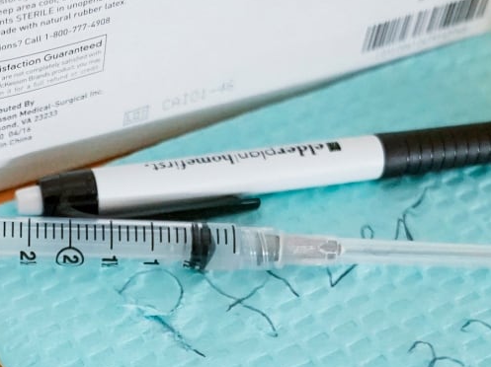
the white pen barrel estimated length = 6 centimeters.
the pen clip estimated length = 4 centimeters.
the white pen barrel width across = 1 centimeter.
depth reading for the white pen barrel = 38 centimeters.
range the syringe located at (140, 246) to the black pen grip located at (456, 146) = 8 centimeters.
